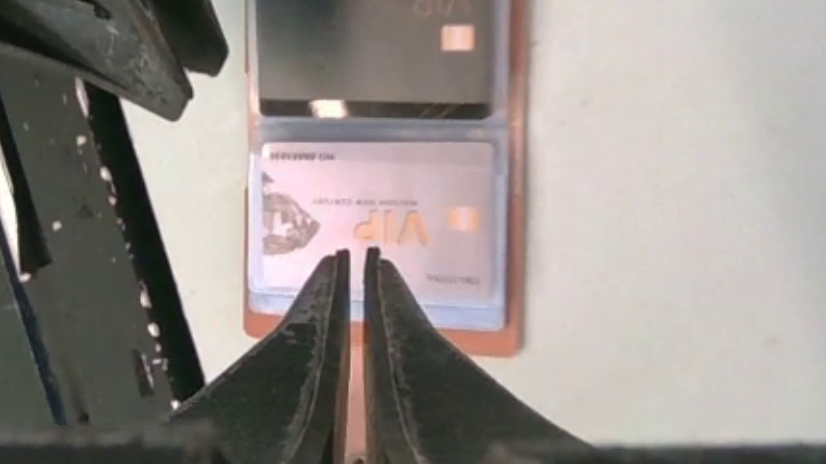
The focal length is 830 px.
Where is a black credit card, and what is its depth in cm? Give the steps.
Pixel: (376, 25)
Edges: (254, 43), (499, 34)
Size in pixels = sqrt((499 - 254)**2 + (43 - 34)**2) = 245 px
Real size ~ 9.0 cm
Depth = focal length * real size / size in pixels = 830 * 9.0 / 245 = 30.5 cm
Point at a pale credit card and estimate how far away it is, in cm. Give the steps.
Pixel: (393, 197)
Edges: (255, 223), (497, 223)
Size in pixels = 497 - 255 = 242 px
Real size ~ 9.0 cm
Depth = focal length * real size / size in pixels = 830 * 9.0 / 242 = 30.9 cm
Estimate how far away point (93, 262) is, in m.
0.348
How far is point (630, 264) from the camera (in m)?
0.287
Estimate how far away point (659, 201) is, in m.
0.283
